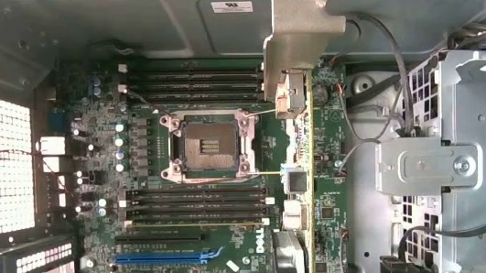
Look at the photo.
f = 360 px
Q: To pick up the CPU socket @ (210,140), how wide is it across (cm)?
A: Approximately 8.7 centimetres.
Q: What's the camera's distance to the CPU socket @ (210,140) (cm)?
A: Approximately 37.7 centimetres.
